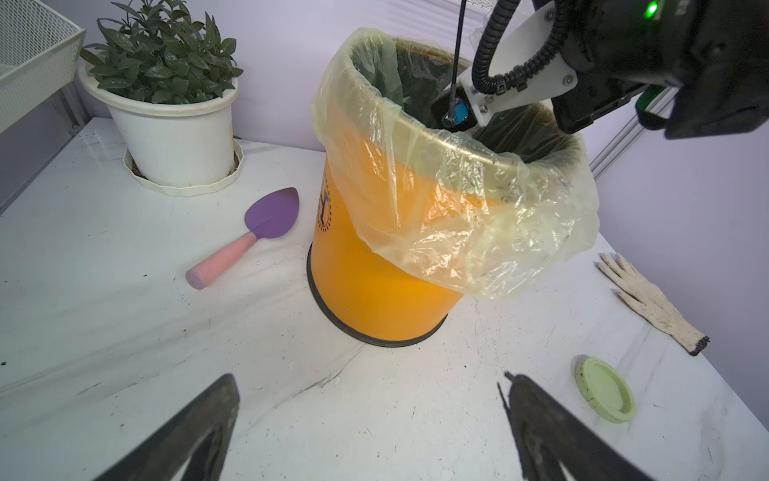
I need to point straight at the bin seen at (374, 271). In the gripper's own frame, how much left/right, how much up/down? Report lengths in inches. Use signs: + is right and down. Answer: (-0.2, 2.3)
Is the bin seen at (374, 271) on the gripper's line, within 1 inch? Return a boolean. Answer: False
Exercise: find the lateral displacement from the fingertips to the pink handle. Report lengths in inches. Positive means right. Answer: -7.6
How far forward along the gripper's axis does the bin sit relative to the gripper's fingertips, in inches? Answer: 6.2
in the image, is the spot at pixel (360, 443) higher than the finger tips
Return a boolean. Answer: False
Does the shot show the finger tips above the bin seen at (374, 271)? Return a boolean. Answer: False
